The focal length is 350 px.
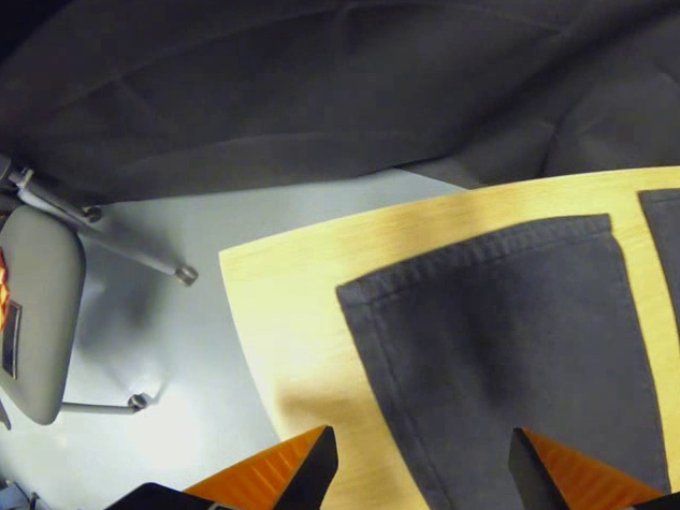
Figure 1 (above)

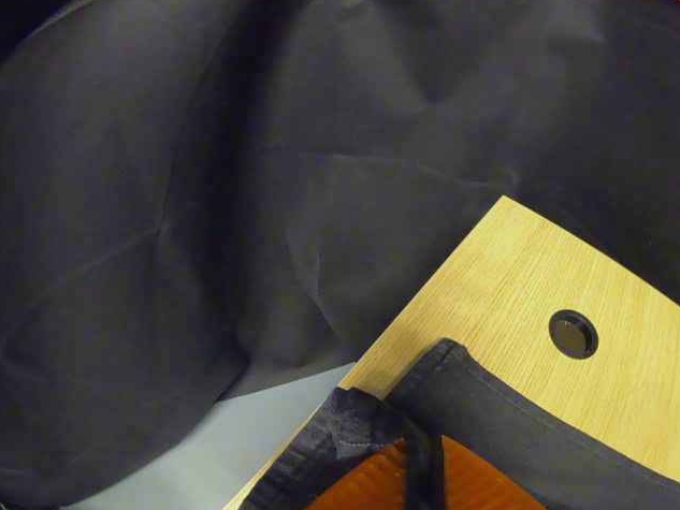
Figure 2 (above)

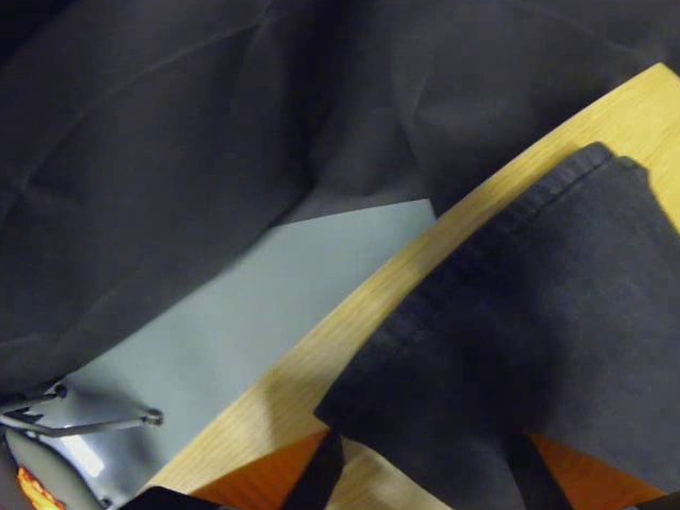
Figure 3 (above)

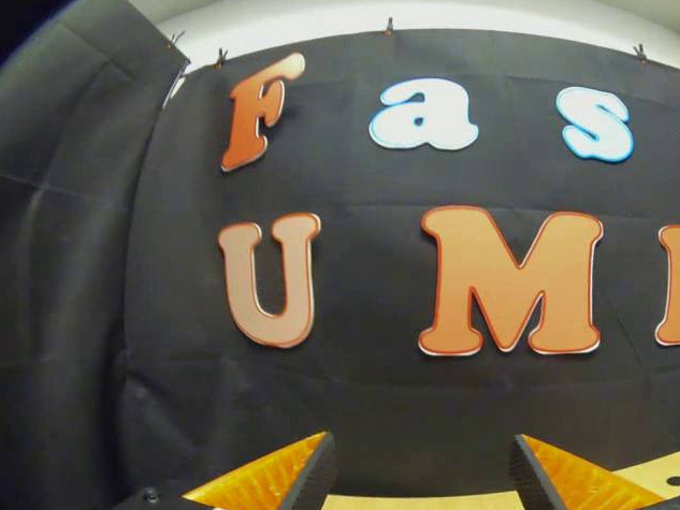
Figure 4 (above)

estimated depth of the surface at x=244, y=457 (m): 0.646
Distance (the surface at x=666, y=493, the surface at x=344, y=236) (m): 0.896
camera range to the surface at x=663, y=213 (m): 0.478
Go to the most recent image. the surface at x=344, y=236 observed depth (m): 0.625
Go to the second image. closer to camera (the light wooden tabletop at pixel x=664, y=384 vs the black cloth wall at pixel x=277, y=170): light wooden tabletop
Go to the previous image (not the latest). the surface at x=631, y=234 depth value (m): 0.152
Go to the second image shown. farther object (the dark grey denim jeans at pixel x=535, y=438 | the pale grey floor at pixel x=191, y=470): pale grey floor
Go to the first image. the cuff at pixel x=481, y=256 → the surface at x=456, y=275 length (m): 0.020
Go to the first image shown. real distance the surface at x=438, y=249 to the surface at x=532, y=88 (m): 0.547
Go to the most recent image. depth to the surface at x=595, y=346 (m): 0.489
